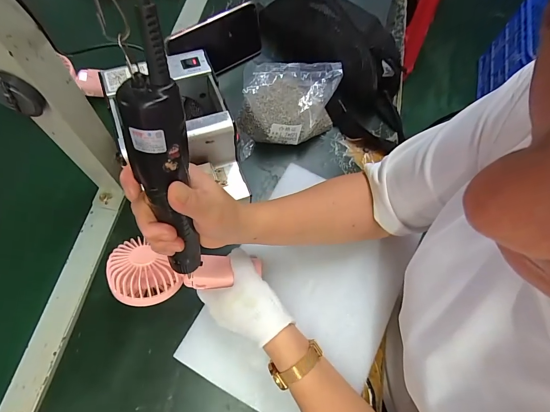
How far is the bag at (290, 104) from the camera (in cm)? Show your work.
Edges: (243, 80), (340, 80)
True size ≈ 15.0 cm
Apparent size = 340 - 243 = 97 px
Focal length ≈ 310 px
Distance = focal length · true size / apparent size = 310 · 15.0 / 97 = 47.9 cm
